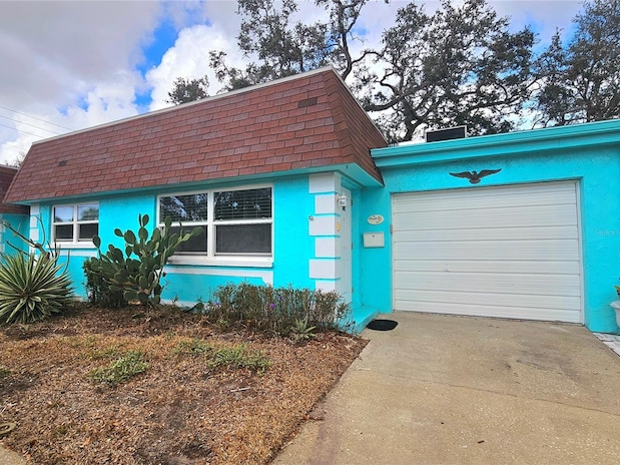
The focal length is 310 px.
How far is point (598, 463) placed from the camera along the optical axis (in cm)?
207

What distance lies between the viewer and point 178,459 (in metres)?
2.08

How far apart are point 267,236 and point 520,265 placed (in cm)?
458

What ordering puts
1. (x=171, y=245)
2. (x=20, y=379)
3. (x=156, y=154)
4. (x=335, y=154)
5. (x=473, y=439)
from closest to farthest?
(x=473, y=439), (x=20, y=379), (x=335, y=154), (x=171, y=245), (x=156, y=154)

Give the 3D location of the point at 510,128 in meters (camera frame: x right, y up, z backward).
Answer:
(8.13, 4.20, -12.58)

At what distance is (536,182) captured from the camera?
543cm

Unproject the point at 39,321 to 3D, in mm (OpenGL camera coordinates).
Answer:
(-4768, -1564, -5512)

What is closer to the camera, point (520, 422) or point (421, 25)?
point (520, 422)

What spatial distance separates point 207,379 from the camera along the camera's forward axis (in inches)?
127

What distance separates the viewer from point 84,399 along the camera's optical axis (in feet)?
9.31

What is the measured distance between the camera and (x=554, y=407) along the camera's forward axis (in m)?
2.78

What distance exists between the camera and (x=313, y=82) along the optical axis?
5504mm

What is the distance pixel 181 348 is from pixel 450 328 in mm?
4148

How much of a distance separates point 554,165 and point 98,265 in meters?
8.04

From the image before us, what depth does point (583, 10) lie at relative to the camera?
11.0 m

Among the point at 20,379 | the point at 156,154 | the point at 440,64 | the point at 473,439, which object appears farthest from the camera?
the point at 440,64

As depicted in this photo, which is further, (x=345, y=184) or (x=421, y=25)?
(x=421, y=25)

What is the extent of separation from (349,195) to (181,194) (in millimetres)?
3539

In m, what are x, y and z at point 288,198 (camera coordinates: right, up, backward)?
(-0.37, 0.59, -5.46)

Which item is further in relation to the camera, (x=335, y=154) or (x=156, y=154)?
(x=156, y=154)

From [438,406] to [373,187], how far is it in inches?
176

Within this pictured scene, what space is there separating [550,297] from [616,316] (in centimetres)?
87

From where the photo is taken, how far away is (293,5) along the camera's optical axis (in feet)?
44.7
